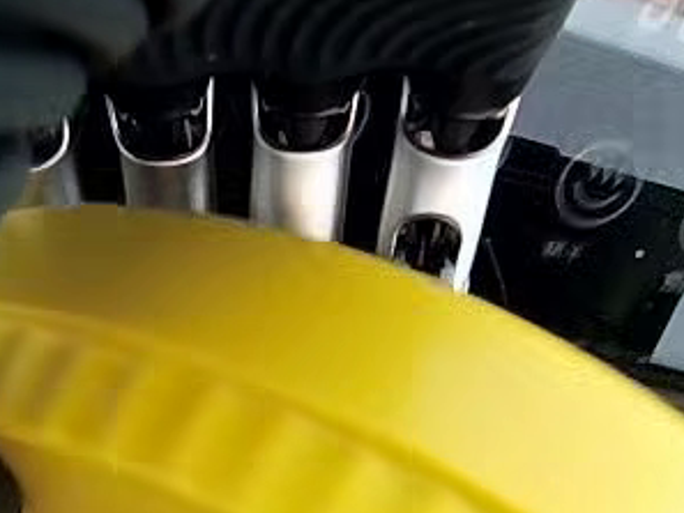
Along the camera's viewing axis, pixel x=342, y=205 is 12.3 cm out.
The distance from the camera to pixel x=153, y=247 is 8.6 cm.
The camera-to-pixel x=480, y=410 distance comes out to 7.3 cm.
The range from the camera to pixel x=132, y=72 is 8.5 cm.
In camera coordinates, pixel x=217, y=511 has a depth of 6.7 cm.
